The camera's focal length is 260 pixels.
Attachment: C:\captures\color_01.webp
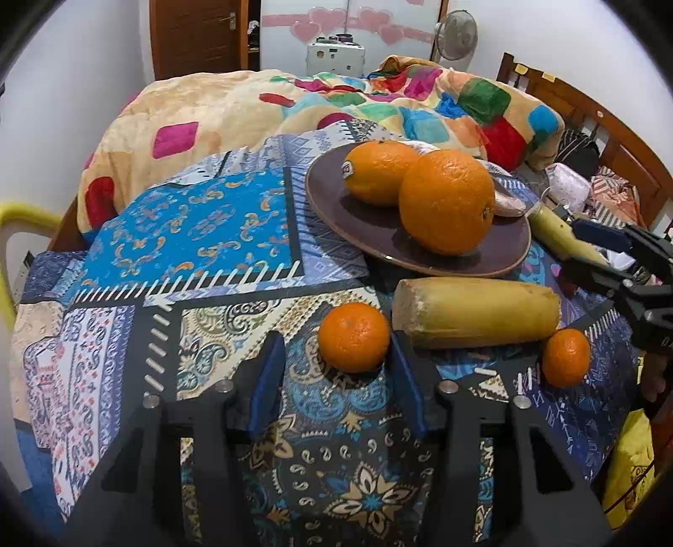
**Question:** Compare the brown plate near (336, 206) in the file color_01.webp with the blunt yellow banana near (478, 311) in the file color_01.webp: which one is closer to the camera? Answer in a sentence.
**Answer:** Out of the brown plate near (336, 206) in the file color_01.webp and the blunt yellow banana near (478, 311) in the file color_01.webp, closest to the camera is the blunt yellow banana.

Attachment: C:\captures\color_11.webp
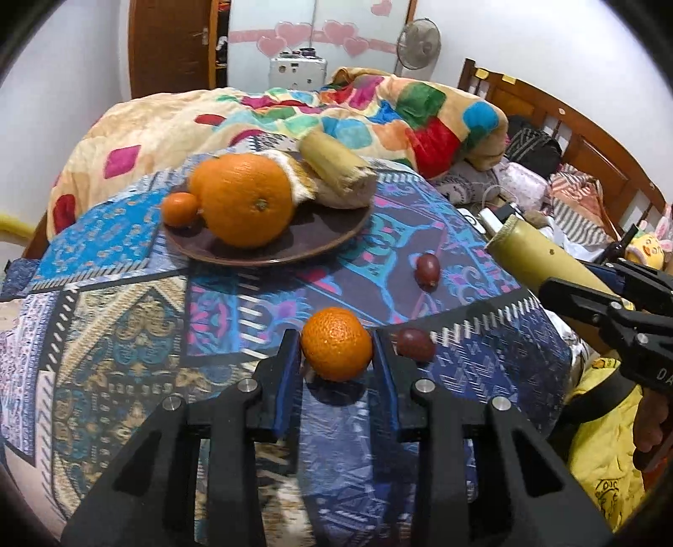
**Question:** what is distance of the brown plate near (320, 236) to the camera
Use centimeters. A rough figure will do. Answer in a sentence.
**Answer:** Measured from the camera, the brown plate near (320, 236) is 20cm away.

